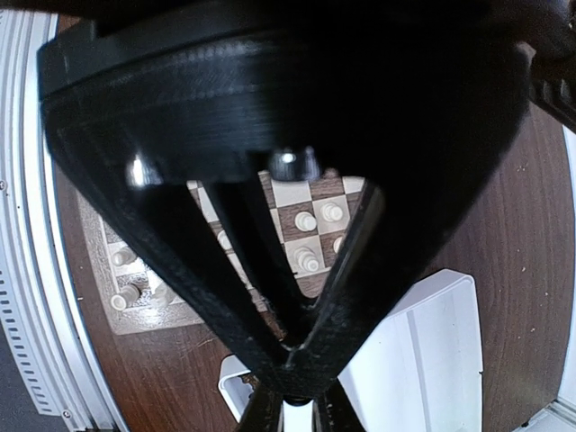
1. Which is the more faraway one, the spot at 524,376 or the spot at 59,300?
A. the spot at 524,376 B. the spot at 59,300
A
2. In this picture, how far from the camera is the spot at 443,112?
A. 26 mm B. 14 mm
A
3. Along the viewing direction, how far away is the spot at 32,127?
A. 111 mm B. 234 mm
B
